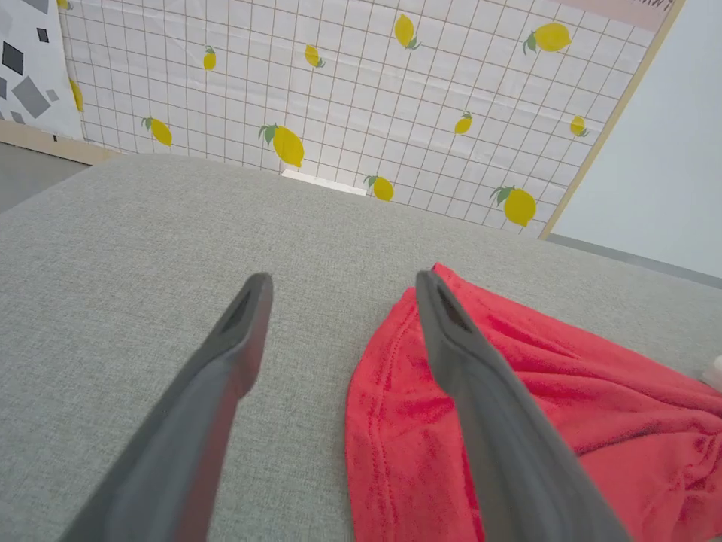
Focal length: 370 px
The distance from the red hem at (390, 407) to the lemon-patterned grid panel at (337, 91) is 774 millimetres.
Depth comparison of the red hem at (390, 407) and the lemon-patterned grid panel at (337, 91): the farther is the lemon-patterned grid panel.
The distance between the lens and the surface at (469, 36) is 721 millimetres.
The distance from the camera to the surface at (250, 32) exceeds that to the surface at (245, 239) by 447 millimetres.
